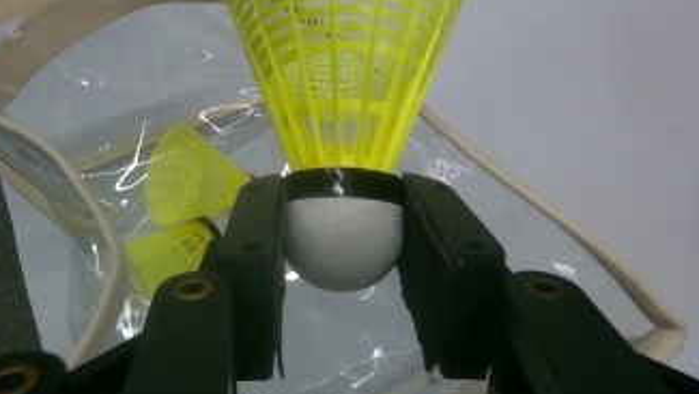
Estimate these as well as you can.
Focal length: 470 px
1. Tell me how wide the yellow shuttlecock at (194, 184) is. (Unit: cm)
5.5 centimeters.
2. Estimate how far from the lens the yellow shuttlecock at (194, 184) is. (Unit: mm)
308 millimeters.
